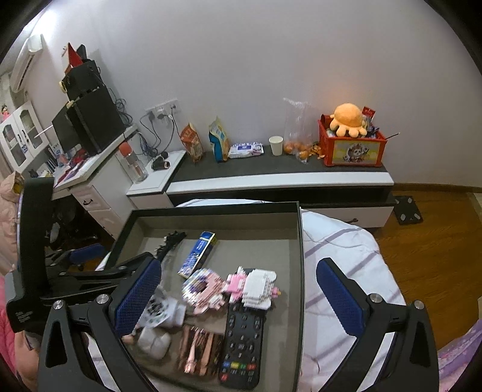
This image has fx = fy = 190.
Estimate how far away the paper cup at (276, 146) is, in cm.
98.6
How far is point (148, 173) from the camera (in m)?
1.060
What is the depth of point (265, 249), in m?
0.255
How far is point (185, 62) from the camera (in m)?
0.729
